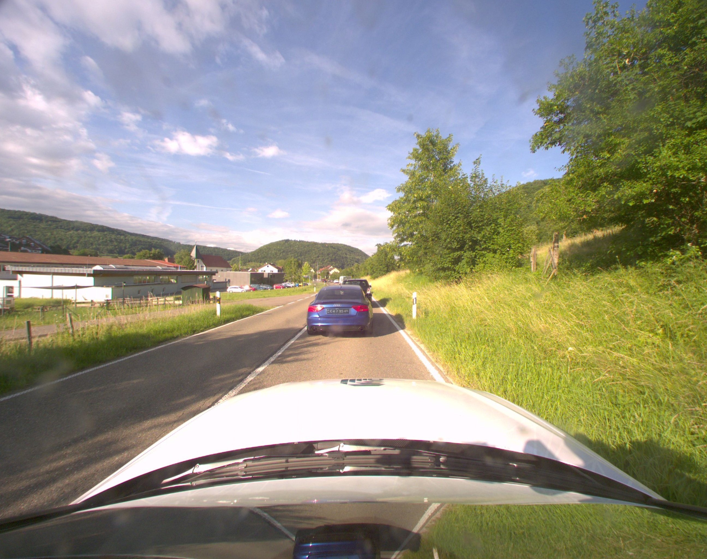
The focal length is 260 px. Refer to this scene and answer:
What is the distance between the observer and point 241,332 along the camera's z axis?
7730mm

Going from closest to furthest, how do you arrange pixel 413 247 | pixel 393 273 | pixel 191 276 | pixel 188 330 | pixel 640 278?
pixel 640 278, pixel 188 330, pixel 413 247, pixel 393 273, pixel 191 276

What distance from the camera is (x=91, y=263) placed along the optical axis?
58.7m

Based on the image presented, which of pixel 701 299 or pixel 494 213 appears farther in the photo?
pixel 494 213

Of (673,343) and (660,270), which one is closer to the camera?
(673,343)

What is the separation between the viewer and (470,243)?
15218mm

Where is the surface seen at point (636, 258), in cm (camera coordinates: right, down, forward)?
(753, -51, 716)

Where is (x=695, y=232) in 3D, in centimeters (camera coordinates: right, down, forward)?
(718, -95, 564)

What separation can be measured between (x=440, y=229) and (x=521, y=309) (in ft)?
37.6

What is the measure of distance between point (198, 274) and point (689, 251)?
7757 cm

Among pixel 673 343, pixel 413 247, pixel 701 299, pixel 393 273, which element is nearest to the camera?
pixel 673 343

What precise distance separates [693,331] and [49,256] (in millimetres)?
87001

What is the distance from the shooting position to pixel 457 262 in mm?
18048

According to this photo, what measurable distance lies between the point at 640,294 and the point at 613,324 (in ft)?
5.33

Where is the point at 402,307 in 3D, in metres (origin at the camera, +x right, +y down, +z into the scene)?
(2.01, 1.34, 12.04)

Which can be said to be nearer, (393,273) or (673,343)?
(673,343)

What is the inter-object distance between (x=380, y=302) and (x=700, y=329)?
14.6 m

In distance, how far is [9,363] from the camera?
3.98 metres

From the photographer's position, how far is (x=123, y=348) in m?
5.69

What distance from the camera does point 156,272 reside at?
53051mm

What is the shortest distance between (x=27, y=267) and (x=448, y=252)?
71854 millimetres

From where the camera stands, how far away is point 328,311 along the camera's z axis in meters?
6.43

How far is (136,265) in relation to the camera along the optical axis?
68.6 m
